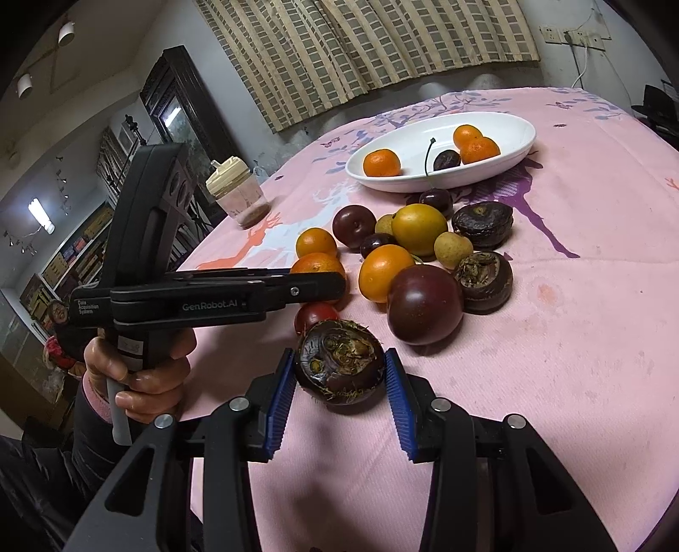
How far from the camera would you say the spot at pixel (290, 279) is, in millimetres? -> It's roughly 147 millimetres from the lens.
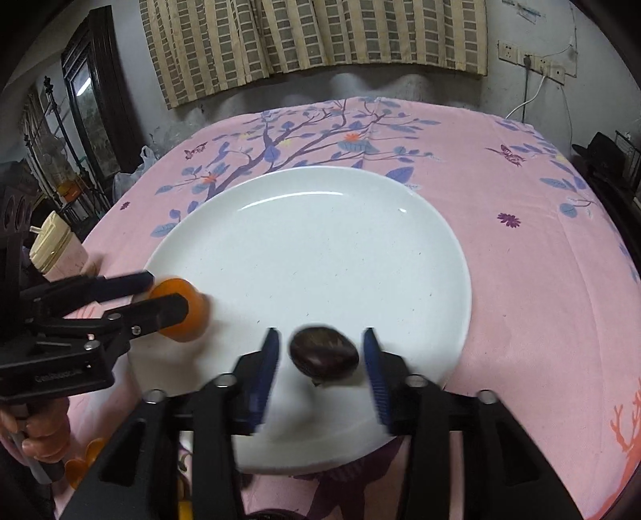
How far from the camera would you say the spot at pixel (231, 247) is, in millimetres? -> It's roughly 221 millimetres from the lens.
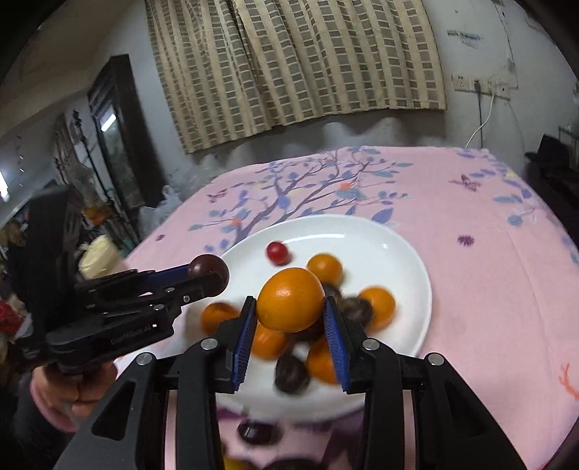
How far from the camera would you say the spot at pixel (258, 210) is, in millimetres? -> It's roughly 442 millimetres from the lens.
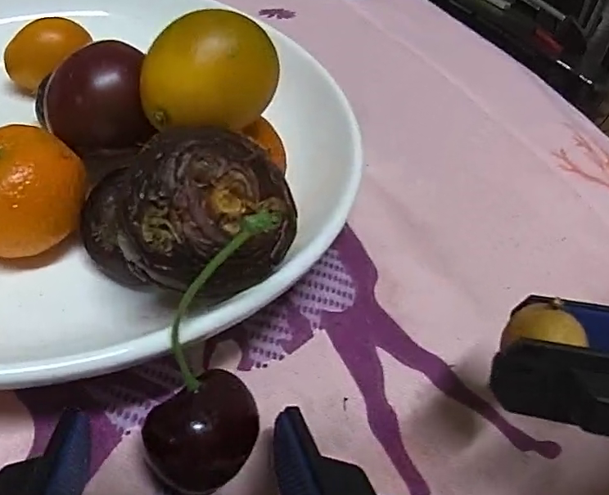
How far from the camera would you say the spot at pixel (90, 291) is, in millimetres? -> It's roughly 136 millimetres from the lens.
